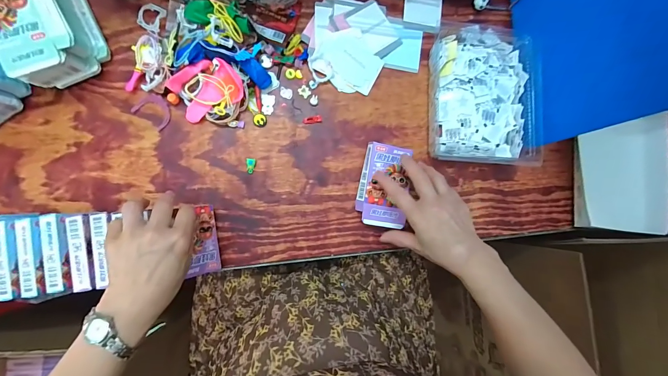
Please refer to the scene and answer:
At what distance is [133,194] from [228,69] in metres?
0.224

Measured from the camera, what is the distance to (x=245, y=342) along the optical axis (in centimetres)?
38.5

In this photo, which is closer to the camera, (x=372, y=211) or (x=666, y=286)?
(x=372, y=211)

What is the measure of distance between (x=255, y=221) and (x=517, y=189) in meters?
0.429

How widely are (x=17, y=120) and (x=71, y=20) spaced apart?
16.0 cm

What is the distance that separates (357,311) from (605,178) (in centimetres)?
58.0

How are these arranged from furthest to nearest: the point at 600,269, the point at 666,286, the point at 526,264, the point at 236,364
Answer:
the point at 600,269
the point at 666,286
the point at 526,264
the point at 236,364

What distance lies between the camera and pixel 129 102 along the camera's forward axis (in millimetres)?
450

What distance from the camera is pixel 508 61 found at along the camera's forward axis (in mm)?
506

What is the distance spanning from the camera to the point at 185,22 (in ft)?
1.476

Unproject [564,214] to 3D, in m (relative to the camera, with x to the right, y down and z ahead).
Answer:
(0.379, 0.044, 0.507)

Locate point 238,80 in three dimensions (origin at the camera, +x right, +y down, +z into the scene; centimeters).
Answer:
(-13.6, -15.4, 43.9)

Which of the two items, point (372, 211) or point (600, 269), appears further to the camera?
point (600, 269)

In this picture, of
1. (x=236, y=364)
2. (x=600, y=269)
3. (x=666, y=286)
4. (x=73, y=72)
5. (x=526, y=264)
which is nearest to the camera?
(x=236, y=364)

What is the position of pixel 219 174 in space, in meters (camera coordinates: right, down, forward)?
(-0.169, -0.020, 0.455)

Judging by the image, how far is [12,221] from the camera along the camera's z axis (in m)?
0.361

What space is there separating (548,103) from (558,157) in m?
0.129

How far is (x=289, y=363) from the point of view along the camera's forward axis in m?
0.336

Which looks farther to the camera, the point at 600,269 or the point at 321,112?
the point at 600,269

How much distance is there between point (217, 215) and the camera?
447 mm

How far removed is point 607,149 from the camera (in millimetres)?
619

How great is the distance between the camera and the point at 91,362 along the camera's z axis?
0.296 meters

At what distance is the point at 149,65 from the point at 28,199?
248mm
